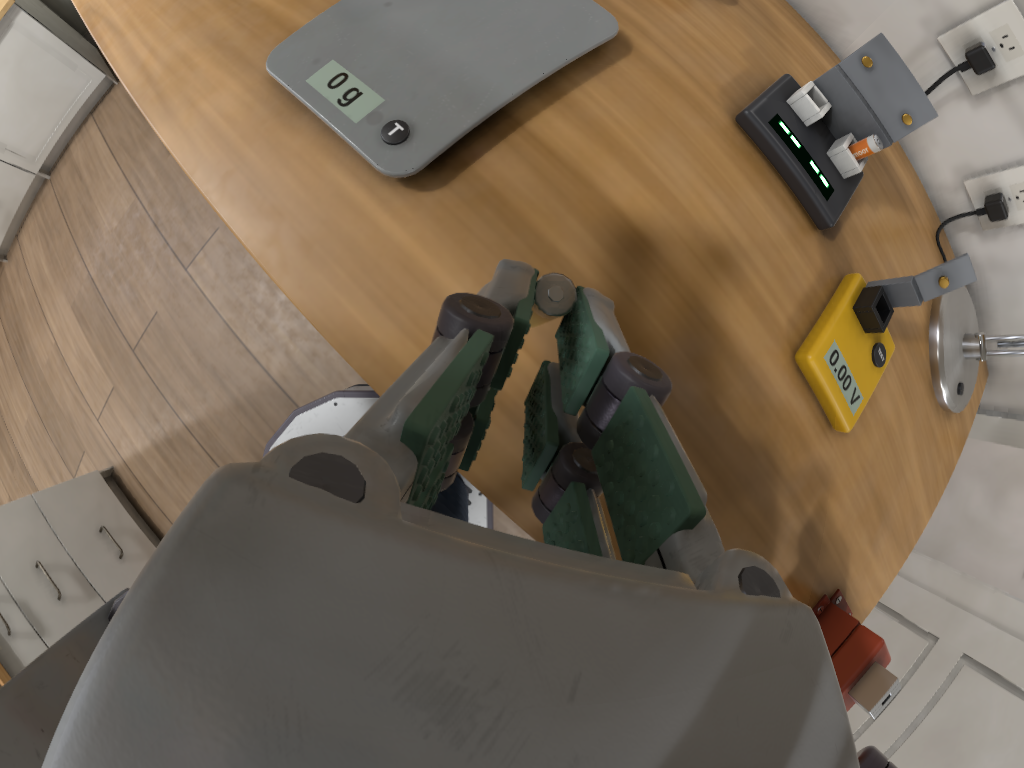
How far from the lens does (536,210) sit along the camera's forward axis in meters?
0.242

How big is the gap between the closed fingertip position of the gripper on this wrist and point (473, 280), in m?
0.129

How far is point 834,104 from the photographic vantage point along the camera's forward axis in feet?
0.704

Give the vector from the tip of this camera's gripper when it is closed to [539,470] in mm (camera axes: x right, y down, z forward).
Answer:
(2, 30, -15)

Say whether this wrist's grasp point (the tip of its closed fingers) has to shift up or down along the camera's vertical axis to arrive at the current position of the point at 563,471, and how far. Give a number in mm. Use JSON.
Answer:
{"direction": "down", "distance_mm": 28}

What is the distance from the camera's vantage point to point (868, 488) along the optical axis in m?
0.295

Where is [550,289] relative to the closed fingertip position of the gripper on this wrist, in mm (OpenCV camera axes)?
(6, -23, -6)

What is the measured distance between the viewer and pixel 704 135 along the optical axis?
25.0cm

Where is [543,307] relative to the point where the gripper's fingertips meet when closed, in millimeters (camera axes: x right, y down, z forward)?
(4, -17, -4)

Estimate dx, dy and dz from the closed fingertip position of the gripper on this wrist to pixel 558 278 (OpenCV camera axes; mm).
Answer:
(9, -27, -4)

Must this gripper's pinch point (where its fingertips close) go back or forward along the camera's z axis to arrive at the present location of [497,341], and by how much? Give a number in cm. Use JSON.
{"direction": "back", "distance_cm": 4.5}

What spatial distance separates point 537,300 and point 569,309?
1.0 cm

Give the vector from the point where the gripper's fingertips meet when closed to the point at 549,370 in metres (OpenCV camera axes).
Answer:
(0.007, 0.001, 0.011)

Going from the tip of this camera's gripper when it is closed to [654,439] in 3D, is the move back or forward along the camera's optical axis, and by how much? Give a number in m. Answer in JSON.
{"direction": "back", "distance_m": 0.058}

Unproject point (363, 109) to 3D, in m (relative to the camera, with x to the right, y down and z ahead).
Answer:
(-0.093, -0.172, 0.207)

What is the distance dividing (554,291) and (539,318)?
16 millimetres

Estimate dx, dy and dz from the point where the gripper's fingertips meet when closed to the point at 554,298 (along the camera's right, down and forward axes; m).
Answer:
(0.007, -0.020, -0.005)

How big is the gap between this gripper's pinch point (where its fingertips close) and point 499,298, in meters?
0.036

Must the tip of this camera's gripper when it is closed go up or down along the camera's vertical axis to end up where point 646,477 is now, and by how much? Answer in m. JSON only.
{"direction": "down", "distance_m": 0.023}
